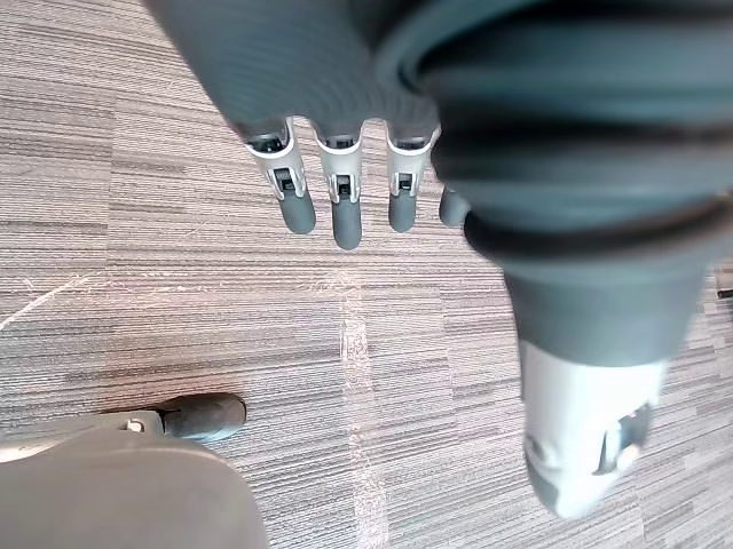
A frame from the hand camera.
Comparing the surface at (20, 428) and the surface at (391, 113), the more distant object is the surface at (20, 428).
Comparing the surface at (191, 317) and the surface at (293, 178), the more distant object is the surface at (191, 317).
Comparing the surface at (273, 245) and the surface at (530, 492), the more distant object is the surface at (530, 492).
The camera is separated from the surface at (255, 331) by 21 inches.
